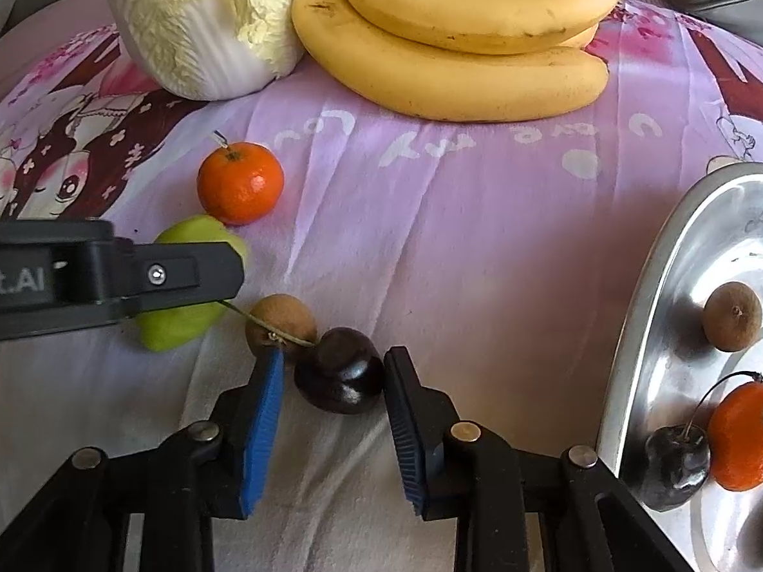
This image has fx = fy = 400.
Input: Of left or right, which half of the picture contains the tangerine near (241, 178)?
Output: left
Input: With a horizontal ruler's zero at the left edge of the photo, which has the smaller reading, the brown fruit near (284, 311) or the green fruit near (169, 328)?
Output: the green fruit
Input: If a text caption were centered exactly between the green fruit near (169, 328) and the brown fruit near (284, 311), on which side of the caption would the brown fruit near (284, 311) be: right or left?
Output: right
